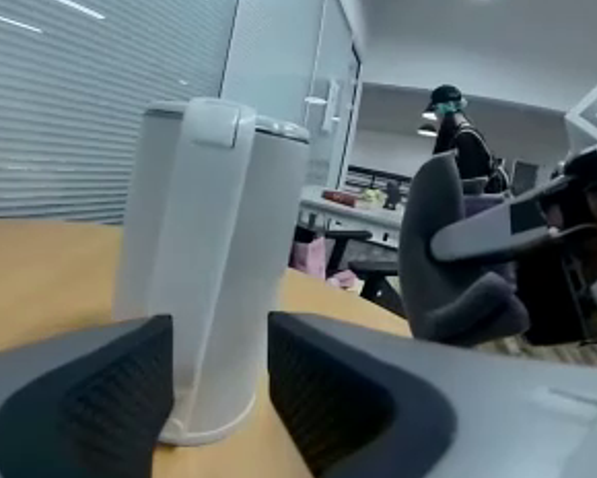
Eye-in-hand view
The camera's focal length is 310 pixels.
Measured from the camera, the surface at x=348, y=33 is 283.3 cm away.
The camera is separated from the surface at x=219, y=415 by 23.0 cm.
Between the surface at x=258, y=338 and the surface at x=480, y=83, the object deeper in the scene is the surface at x=480, y=83.
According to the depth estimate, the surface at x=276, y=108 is 163.2 cm from the camera.
